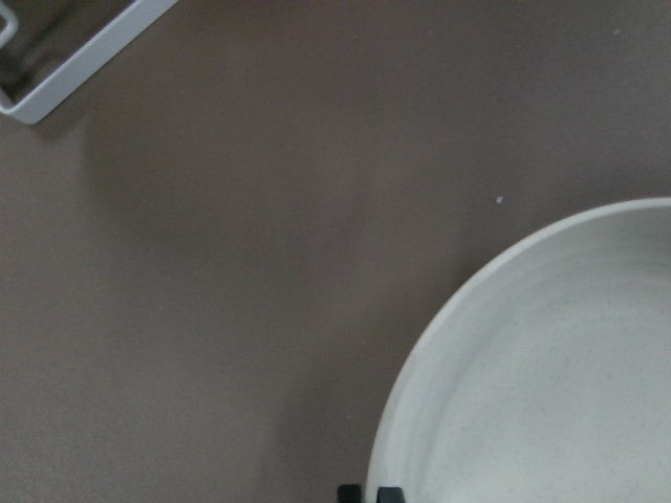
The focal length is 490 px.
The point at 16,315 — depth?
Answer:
19.6 cm.
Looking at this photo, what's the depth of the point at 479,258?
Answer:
18.5 cm.
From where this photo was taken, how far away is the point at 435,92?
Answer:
19.0 cm.
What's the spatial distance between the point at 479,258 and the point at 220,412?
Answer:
11.6 cm.
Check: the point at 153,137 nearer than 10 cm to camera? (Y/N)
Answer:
N.
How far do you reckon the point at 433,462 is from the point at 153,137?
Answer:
16.4 cm.
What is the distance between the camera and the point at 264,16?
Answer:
19.5 cm.
